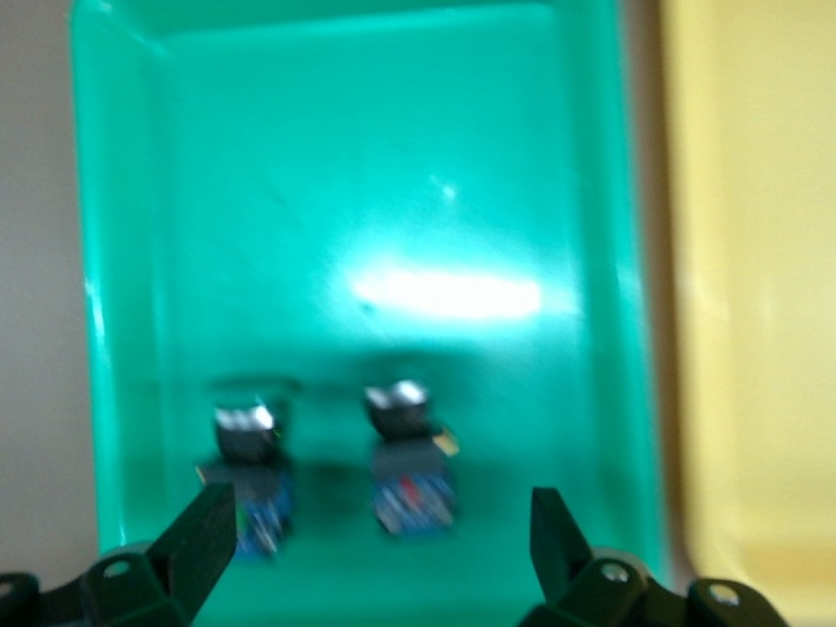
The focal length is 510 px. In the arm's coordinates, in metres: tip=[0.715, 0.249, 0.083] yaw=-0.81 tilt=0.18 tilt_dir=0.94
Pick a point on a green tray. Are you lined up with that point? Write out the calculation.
Green tray: pixel (392, 196)
Going straight down, the gripper lands at: (399, 460)
Offset right in the picture ≈ -0.004 m
Offset up in the picture ≈ 0.124 m
Picture right, in the arm's axes = (cos(yaw), sin(yaw)) = (cos(-0.81), sin(-0.81)) = (0.689, -0.724)
Picture up, in the arm's axes = (-sin(yaw), cos(yaw)) = (0.724, 0.689)
Move = offset right × picture right + offset up × picture up = -0.004 × (0.689, -0.724) + 0.124 × (0.724, 0.689) = (0.087, 0.088) m
Goal = tip + move = (0.715, 0.249) + (0.087, 0.088) = (0.802, 0.337) m
Length of the move = √(0.087² + 0.088²) = 0.124 m
Lined up (within 0.02 m)? 0.124 ≥ 0.02, so no
